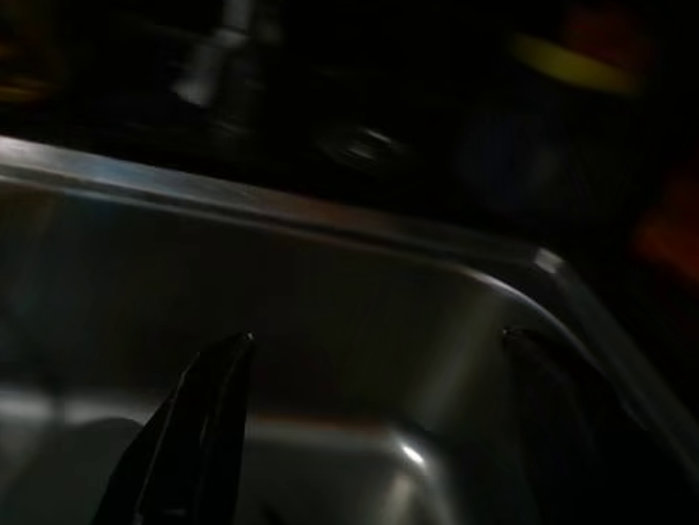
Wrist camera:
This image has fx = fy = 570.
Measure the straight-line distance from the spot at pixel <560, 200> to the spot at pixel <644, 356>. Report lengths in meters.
I'd say 0.143 m.
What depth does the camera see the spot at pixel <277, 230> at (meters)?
It's about 0.388 m away.
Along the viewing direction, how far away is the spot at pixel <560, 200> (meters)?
It's about 0.446 m away.
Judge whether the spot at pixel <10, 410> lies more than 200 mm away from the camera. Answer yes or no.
yes
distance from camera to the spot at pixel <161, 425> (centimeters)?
Roughly 7.6 cm.
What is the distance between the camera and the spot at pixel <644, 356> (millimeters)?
351 mm.
